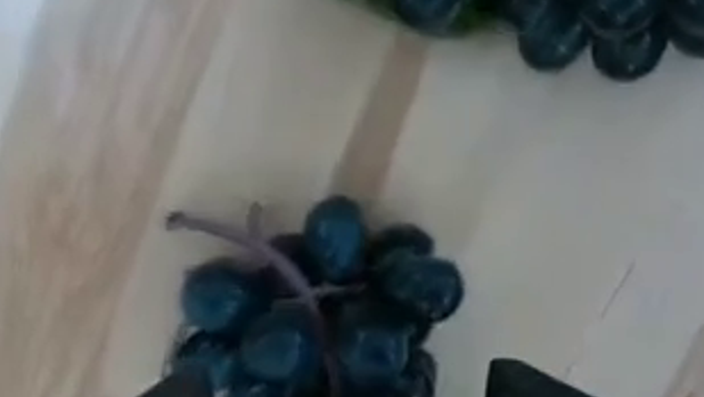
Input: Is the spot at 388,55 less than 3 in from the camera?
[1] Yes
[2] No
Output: 2
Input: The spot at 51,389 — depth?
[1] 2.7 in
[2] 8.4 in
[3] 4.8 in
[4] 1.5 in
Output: 2
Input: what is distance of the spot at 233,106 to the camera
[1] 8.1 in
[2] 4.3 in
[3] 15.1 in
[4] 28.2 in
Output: 1
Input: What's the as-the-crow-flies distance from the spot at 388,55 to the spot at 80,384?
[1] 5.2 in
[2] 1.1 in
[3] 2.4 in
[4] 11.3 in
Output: 1
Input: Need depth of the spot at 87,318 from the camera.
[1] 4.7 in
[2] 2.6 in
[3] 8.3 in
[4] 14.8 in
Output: 3
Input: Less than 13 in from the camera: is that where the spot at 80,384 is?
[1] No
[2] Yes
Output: 2
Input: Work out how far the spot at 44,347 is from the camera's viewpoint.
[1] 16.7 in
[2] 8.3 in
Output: 2
